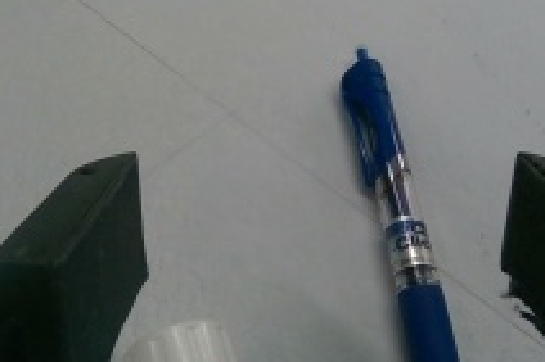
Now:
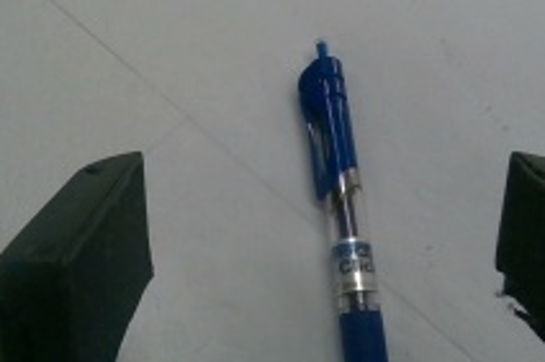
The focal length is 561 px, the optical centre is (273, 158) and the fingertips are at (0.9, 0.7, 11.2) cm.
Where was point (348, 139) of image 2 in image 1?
[394, 131]
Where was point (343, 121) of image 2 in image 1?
[388, 115]
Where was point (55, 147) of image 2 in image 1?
[96, 137]
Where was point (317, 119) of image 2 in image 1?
[361, 114]
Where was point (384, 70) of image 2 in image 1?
[422, 77]
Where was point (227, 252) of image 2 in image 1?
[274, 236]
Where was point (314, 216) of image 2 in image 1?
[363, 204]
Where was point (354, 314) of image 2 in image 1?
[413, 289]
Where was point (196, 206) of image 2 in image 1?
[241, 193]
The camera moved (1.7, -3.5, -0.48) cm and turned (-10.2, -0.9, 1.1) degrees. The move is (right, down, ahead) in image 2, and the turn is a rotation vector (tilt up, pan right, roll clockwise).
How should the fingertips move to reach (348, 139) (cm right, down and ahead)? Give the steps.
In image 1: (394, 131)
Lens distortion: small
With the camera's turn undone = (394, 131) rotated by (10.2, 0.9, -1.1) degrees = (405, 26)
Parallax in y = 26 − 139 = -113 px
Pixels from centre = 26 − 158 = -132 px
Depth = (focal length × move down − pixels from centre × move ahead) / parallax = (561 × (-3.5) − (-132) × (-0.48)) / (-113) = (-1963.5 − 63.36) / (-113) = -2026.86 / (-113) = 17.9 cm
Right of the camera = (x − centre x) × depth / focal length = (348 − 273) × 17.9 / 561 = 2.4 cm
Down from the camera = (y − centre y) × depth / focal length = (139 − 158) × 17.9 / 561 = -0.6 cm
From the fingertips = (right, down, depth) − fingertips = (2.4, -0.6, 17.9) − (0.9, 0.7, 11.2) = (1.5, -1.3, 6.7) cm
Between the fingers? no
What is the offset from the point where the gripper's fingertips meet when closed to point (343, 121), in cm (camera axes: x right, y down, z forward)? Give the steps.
In image 1: (388, 115)
Lens distortion: small
With the camera's turn undone = (388, 115) rotated by (10.2, 0.9, -1.1) degrees = (399, 9)
Parallax in y = 9 − 121 = -112 px
Pixels from centre = 9 − 158 = -149 px
Depth = (focal length × move down − pixels from centre × move ahead) / parallax = (561 × (-3.5) − (-149) × (-0.48)) / (-112) = (-1963.5 − 71.52) / (-112) = -2035.02 / (-112) = 18.2 cm
Right of the camera = (x − centre x) × depth / focal length = (343 − 273) × 18.2 / 561 = 2.3 cm
Down from the camera = (y − centre y) × depth / focal length = (121 − 158) × 18.2 / 561 = -1.2 cm
From the fingertips = (right, down, depth) − fingertips = (2.3, -1.2, 18.2) − (0.9, 0.7, 11.2) = (1.4, -1.9, 7.0) cm
Between the fingers? no
